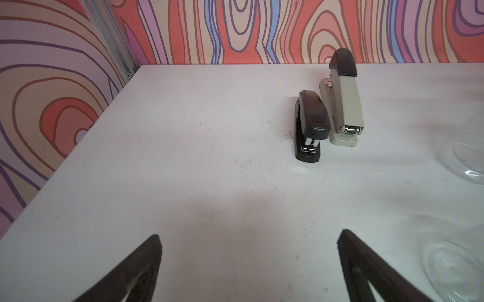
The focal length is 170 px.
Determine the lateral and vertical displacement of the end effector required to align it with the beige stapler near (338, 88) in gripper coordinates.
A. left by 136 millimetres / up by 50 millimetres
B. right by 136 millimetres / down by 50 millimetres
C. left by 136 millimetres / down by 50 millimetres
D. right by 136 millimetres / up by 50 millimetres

D. right by 136 millimetres / up by 50 millimetres

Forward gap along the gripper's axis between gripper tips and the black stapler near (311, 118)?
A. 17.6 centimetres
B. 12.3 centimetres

B. 12.3 centimetres

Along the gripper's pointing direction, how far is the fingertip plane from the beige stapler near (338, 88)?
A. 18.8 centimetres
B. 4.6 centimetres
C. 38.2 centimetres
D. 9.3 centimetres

A. 18.8 centimetres

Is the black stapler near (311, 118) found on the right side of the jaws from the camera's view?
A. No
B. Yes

B. Yes

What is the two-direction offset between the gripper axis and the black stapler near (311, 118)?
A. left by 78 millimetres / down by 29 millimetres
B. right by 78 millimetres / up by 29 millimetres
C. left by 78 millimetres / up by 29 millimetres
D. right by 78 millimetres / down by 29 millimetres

B. right by 78 millimetres / up by 29 millimetres

